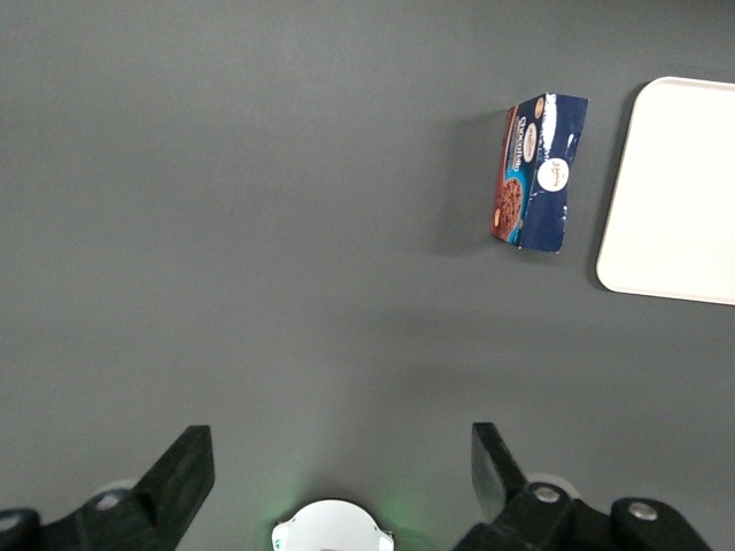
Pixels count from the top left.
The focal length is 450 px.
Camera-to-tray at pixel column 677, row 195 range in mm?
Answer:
about 538 mm
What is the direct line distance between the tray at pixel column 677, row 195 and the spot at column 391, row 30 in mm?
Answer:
about 393 mm
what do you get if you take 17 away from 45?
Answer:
it's 28
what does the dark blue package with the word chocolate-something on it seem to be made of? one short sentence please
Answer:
it seems to be made of thin cardboard.
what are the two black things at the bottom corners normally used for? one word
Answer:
gripping
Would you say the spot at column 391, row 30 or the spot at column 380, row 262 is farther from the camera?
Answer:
the spot at column 380, row 262
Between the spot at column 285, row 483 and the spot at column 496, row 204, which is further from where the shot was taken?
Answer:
the spot at column 285, row 483
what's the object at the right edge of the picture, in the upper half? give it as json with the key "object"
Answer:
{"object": "cream-colored tray"}
